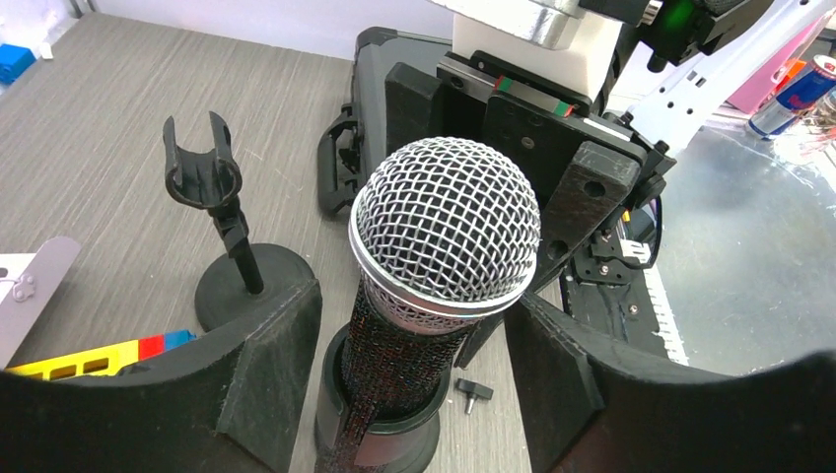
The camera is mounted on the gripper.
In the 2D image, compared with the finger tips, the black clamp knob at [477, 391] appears lower.
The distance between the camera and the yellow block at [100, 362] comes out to 13 in.
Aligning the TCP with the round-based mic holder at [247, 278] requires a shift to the left.
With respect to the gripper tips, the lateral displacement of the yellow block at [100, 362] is 10 in left.
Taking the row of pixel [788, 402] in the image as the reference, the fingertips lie above it.
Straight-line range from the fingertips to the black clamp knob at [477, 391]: 11 in.
